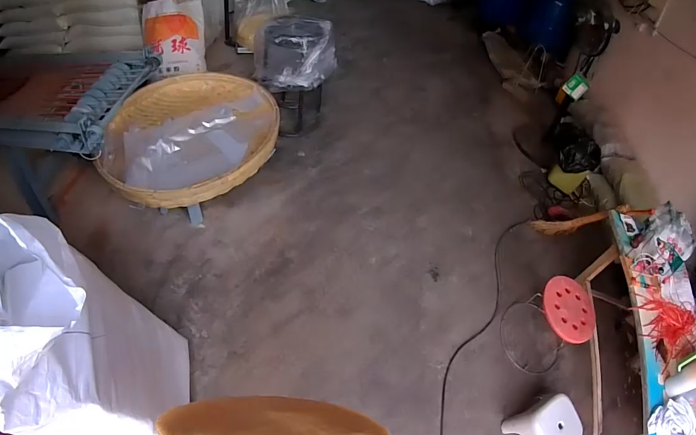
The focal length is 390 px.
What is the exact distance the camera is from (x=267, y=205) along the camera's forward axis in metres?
1.809

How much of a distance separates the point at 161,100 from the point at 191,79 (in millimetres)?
184

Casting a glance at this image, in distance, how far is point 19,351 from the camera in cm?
40.9

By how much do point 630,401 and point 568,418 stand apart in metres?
0.891

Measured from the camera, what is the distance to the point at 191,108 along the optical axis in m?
1.646

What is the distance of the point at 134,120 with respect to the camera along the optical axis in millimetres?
1574

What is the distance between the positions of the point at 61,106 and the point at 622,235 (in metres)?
2.462

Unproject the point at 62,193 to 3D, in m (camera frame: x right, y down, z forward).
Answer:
(-1.421, -0.181, 1.579)

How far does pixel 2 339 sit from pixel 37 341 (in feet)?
0.201

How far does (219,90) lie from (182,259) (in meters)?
0.827

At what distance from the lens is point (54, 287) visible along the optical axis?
1.877 feet

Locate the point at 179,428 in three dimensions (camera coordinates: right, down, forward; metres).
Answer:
(-0.226, 0.284, 0.435)

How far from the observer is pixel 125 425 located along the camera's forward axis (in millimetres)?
1207

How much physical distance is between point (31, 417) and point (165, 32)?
6.921 feet

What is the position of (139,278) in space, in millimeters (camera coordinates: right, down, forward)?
(-874, 235, 1454)

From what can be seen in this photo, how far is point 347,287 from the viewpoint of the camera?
1607 mm

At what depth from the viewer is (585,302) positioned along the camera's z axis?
1.463 m

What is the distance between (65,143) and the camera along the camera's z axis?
1.095 m
